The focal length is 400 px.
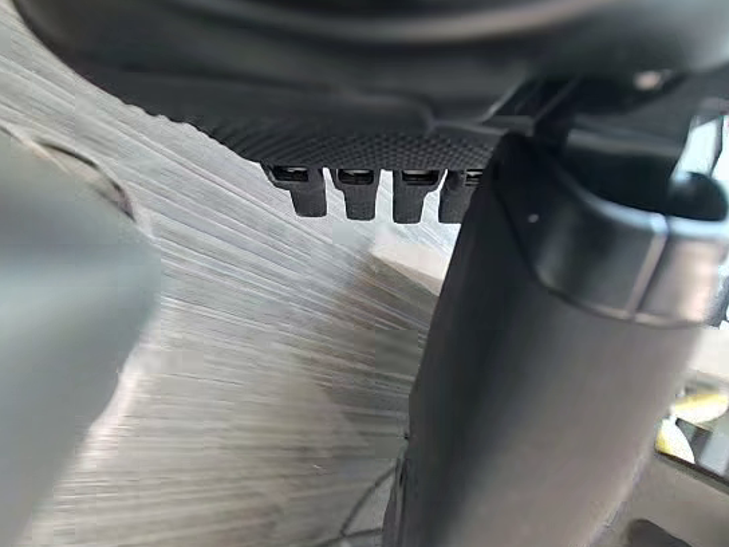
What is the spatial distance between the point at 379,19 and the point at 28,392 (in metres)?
0.200

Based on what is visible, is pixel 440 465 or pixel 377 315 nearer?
pixel 440 465

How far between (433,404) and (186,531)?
37.06 inches

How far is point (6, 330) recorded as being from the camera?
14.8 centimetres

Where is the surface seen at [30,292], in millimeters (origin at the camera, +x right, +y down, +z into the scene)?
(-123, 7, 156)

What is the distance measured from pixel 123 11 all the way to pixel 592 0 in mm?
46

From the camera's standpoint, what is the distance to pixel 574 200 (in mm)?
44

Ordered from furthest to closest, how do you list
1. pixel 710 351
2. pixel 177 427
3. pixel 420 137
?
pixel 177 427 → pixel 710 351 → pixel 420 137

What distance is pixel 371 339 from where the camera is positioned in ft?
3.291

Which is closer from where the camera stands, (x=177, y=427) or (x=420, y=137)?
(x=420, y=137)

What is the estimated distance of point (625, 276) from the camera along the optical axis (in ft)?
0.137

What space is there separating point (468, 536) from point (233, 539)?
1022mm

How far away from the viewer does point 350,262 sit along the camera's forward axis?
2.906 ft

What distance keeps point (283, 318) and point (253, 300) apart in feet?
0.266

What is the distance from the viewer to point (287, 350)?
2.743ft

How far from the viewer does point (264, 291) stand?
29.98 inches

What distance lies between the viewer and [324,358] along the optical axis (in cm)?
91.3

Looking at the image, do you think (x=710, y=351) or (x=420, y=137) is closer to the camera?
(x=420, y=137)

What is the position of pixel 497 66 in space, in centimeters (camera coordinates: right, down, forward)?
(1.5, -2.2, 4.3)

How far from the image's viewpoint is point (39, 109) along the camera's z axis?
499 millimetres

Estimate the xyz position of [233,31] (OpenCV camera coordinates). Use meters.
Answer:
(-0.013, -0.025, 0.043)

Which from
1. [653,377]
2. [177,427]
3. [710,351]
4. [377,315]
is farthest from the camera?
[377,315]

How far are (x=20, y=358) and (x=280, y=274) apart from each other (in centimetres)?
62.2
